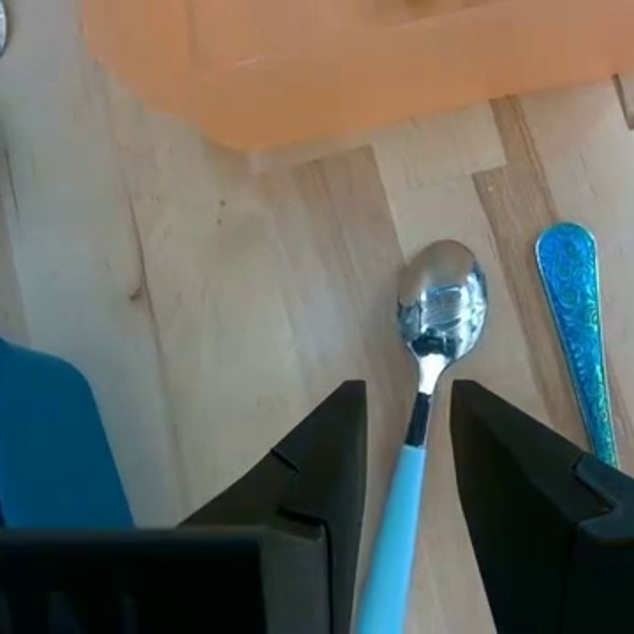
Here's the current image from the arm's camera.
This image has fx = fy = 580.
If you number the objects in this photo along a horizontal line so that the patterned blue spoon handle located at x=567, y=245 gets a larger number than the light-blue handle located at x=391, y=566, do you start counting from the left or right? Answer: Left.
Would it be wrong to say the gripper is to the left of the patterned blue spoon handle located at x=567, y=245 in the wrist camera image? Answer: No.
